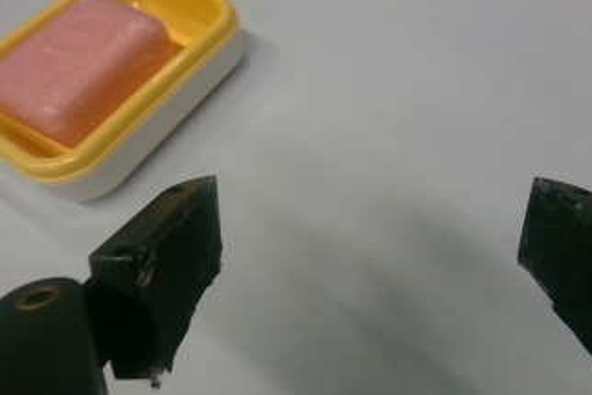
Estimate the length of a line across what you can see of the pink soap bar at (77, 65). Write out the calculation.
True size ≈ 7.6 cm
Opposite edges: (18, 120), (137, 11)
Size in pixels = sqrt((137 - 18)^2 + (120 - 11)^2) = 161 px
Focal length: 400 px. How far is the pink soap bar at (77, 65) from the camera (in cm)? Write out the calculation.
Depth = focal length * true size / size in pixels = 400 * 7.6 / 161 = 18.9 cm
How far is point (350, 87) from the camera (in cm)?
22.8
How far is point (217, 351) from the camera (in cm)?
16.1
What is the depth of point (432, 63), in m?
0.24
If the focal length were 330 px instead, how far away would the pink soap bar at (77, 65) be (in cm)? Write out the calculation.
Depth = focal length * true size / size in pixels = 330 * 7.6 / 161 = 15.6 cm
